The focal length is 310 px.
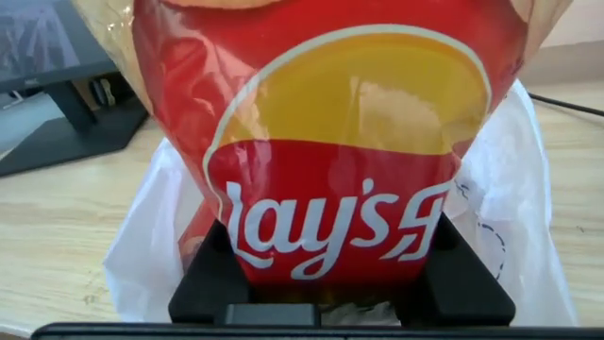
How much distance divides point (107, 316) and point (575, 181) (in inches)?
15.86

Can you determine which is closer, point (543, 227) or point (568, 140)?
point (543, 227)

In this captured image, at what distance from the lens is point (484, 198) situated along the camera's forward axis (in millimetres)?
210

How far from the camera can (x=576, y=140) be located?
1.023 feet

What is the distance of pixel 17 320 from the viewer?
25.7 cm

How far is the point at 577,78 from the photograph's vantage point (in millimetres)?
415

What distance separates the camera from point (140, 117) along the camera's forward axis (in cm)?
57.4

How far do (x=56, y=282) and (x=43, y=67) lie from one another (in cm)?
38.2

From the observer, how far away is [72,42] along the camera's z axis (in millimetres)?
476

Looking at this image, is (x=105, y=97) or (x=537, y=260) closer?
(x=537, y=260)

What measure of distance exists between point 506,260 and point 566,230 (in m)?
0.089

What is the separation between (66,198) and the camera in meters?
0.409

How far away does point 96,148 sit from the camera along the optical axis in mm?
503

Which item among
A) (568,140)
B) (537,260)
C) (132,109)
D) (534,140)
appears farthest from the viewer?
(132,109)

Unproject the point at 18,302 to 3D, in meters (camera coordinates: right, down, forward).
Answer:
(-0.250, 0.115, 0.274)

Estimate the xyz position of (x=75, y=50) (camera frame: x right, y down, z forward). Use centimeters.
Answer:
(-35.4, -19.0, 48.1)

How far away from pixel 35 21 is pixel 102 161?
0.748 ft

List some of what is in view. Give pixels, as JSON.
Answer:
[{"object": "shopping bag", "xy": [151, 255]}]
